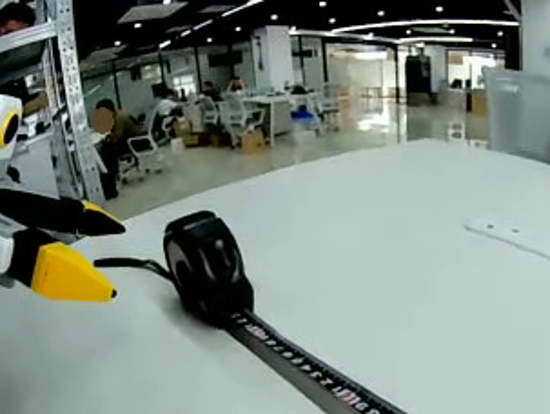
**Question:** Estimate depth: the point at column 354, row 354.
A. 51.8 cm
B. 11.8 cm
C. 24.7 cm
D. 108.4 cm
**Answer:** C

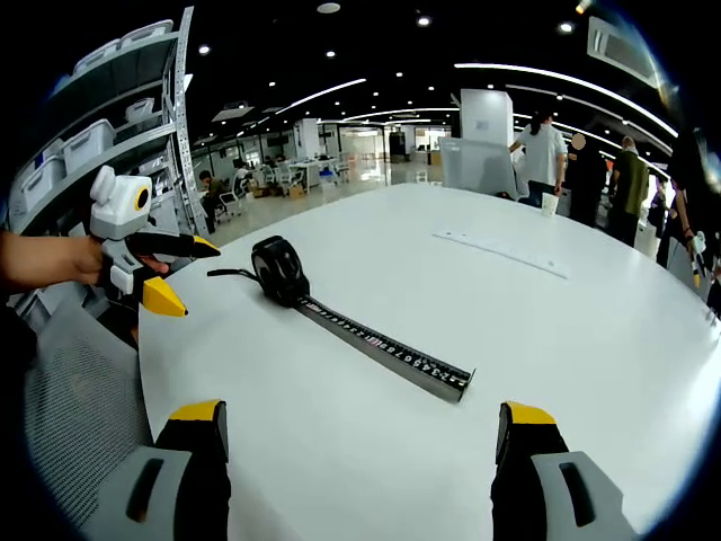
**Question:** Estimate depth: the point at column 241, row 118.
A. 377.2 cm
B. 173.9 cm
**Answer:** A

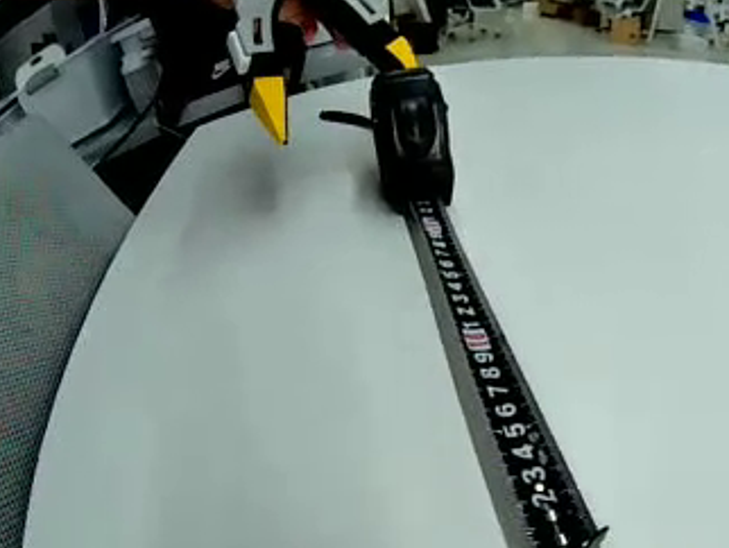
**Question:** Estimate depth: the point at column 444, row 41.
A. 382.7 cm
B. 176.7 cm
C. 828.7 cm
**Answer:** A

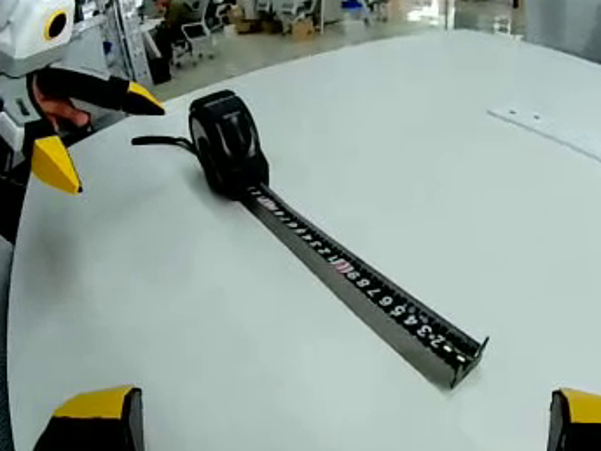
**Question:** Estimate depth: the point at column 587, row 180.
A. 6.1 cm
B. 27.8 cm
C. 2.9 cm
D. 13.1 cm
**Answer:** B

